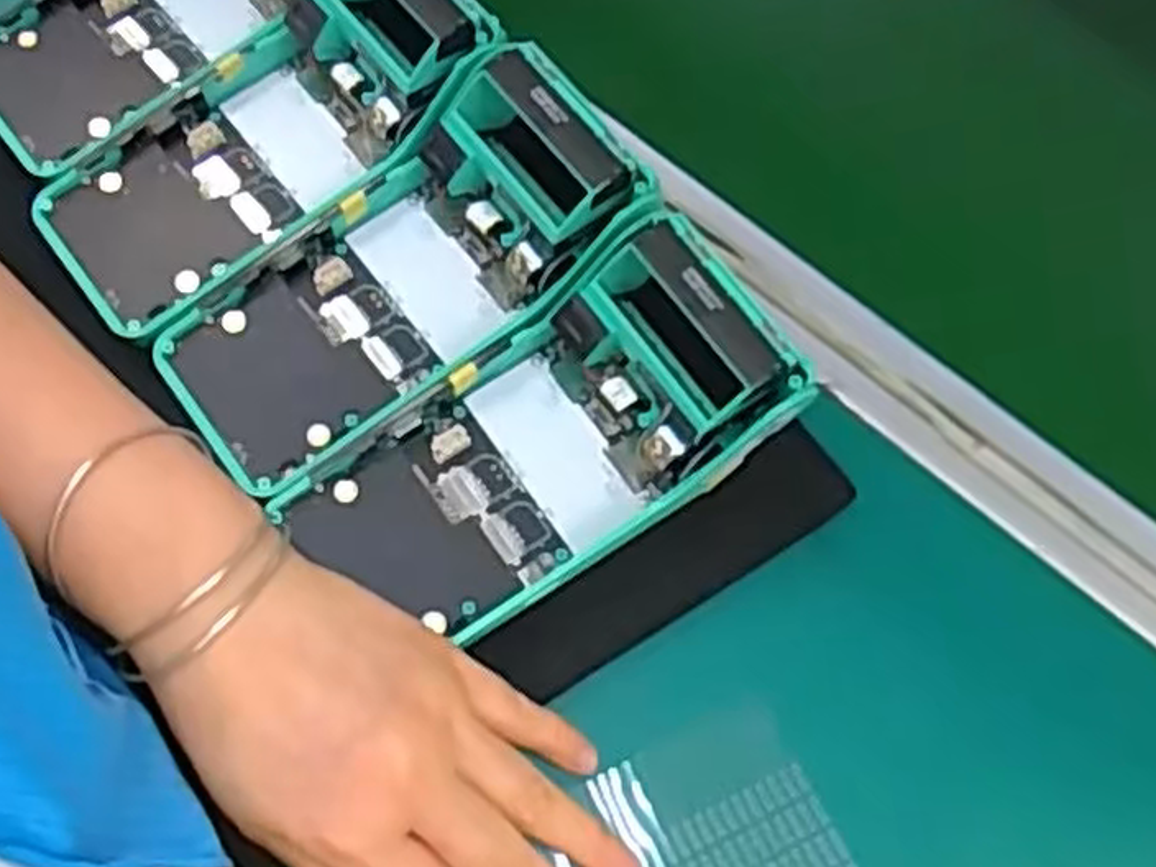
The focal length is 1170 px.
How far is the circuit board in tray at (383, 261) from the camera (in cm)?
41.8
